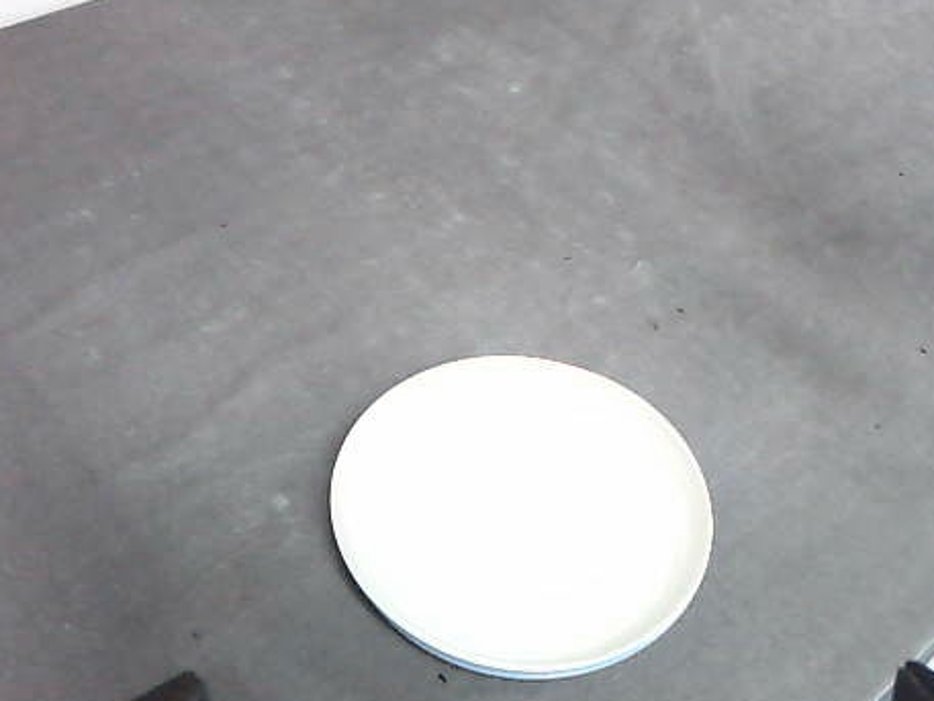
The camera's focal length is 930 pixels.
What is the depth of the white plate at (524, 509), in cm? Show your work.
True size: about 20.7 cm
Edge pixels: (332, 517), (710, 517)
Size in the image = 710 - 332 = 378 px
Depth = focal length * true size / size in the image = 930 * 20.7 / 378 = 50.9 cm
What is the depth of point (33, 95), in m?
0.676
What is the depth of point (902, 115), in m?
0.775
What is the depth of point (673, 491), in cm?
52.5
